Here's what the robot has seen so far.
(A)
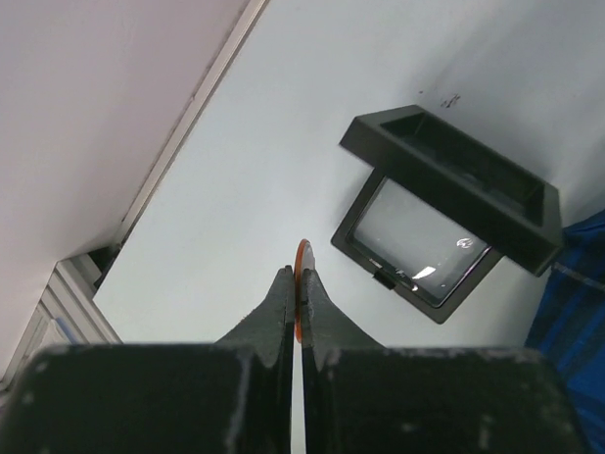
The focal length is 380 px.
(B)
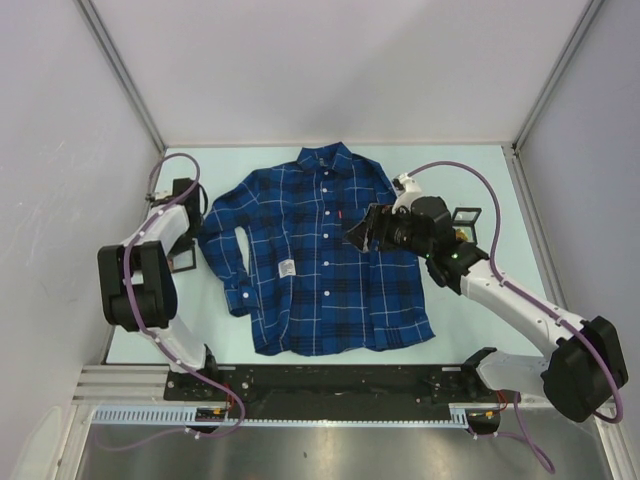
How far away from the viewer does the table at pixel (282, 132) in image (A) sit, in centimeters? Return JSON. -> {"estimate_cm": 20.2}
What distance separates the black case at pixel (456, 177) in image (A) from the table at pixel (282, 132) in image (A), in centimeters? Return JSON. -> {"estimate_cm": 11.5}
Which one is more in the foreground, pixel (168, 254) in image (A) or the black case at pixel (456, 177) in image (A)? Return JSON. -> {"estimate": "black case at pixel (456, 177) in image (A)"}
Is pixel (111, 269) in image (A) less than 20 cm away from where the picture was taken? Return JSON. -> {"estimate": false}
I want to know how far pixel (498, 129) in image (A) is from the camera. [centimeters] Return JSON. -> {"estimate_cm": 15.9}
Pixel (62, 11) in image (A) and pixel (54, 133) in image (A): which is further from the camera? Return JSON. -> {"estimate": "pixel (54, 133) in image (A)"}
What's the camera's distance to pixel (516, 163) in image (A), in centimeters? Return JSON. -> {"estimate_cm": 15.8}
